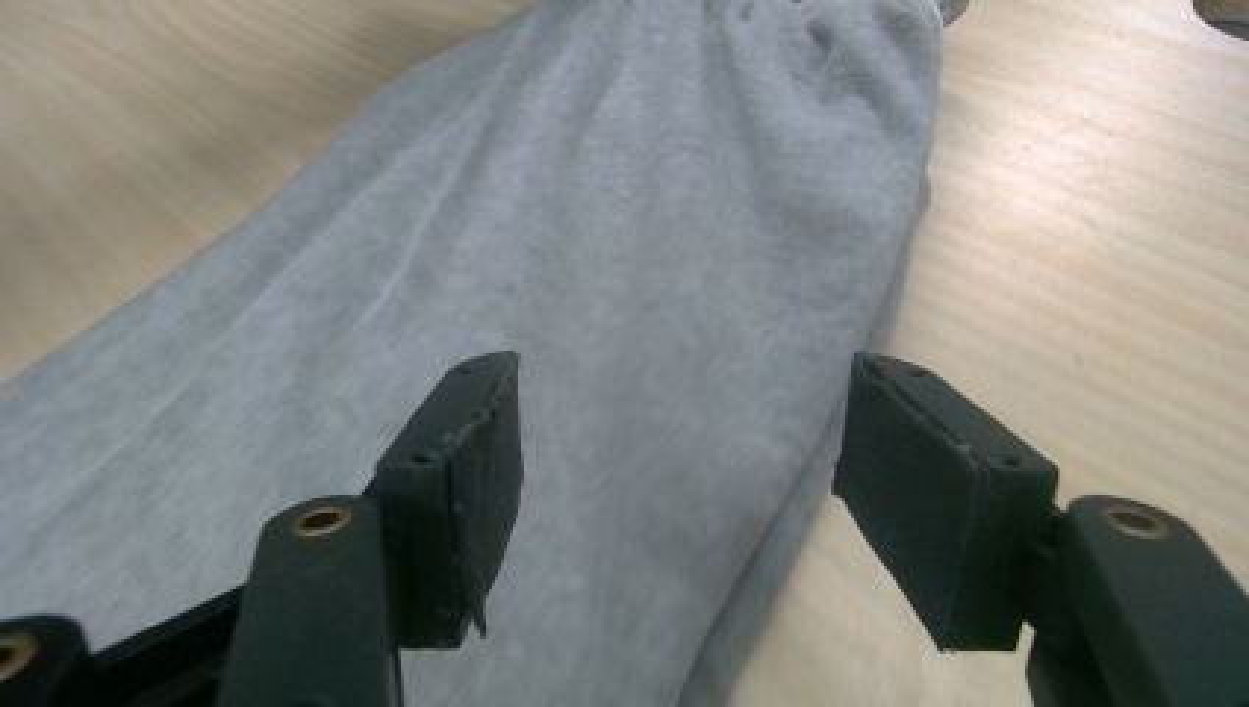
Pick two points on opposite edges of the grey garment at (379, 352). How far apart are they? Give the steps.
Actual span ≈ 25.7 cm
Opposite edges: (57, 352), (849, 352)
Apparent span = 849 - 57 = 792 px
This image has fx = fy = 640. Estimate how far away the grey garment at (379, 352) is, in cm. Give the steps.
Distance from the camera = focal length × actual span / apparent span = 640 × 25.7 / 792 = 20.8 cm
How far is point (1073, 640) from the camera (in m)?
0.06
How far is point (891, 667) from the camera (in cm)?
13.9
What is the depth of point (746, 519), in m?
0.16
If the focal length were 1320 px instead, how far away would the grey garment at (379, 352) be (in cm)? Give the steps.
Distance from the camera = focal length × actual span / apparent span = 1320 × 25.7 / 792 = 42.8 cm
